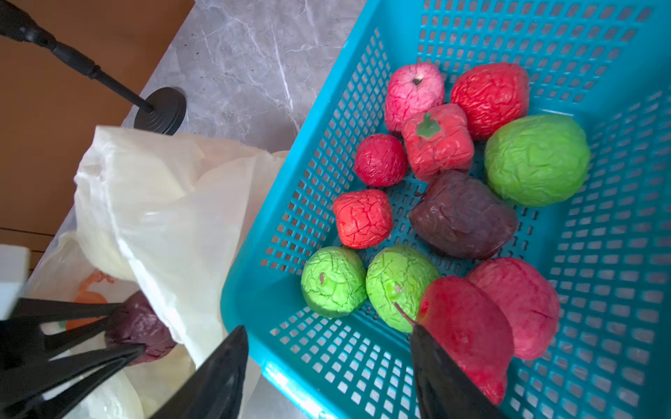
The arm's lateral step to align the jaws with the teal basket at pixel (590, 48) is 8.8 in to the right.
The gap between the jaw tips and the dark wrinkled fruit at pixel (462, 220) is about 5.9 in.
In the gripper's forward direction, the gap from the tips to the teal basket at pixel (590, 48) measures 6.9 in.
In the wrist camera image, the vertical offset of the teal basket at pixel (590, 48) from the gripper's pointing line is 4.3 in up.
